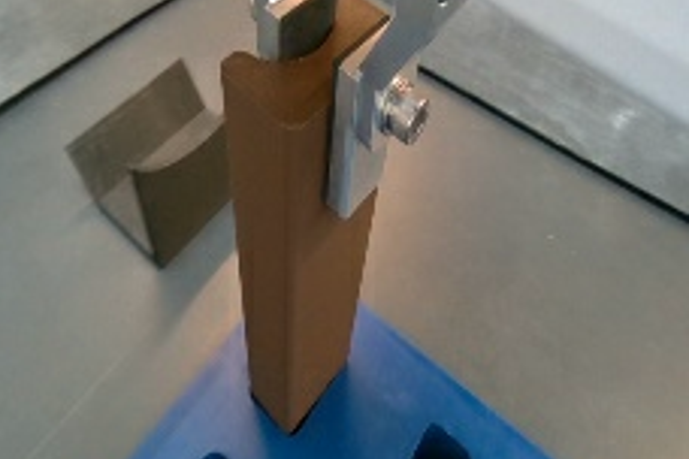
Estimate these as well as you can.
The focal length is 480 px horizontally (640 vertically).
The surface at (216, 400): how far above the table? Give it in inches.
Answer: It's 1.9 inches up.
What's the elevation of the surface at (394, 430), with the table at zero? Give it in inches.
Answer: It's 1.9 inches up.
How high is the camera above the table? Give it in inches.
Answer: The camera is at 10.7 inches.
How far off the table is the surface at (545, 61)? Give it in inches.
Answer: It's 1.4 inches up.
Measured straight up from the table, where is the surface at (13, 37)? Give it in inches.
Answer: It's 1.3 inches up.
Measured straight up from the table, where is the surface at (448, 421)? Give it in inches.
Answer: It's 1.9 inches up.
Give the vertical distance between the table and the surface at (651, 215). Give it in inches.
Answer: Its height is 0.0 inches.
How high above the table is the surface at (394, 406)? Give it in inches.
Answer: Its height is 1.9 inches.
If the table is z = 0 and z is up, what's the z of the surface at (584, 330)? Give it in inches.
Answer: Its height is 0.0 inches.
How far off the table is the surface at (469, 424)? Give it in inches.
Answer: Its height is 1.9 inches.
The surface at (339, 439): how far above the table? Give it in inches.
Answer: Its height is 1.9 inches.
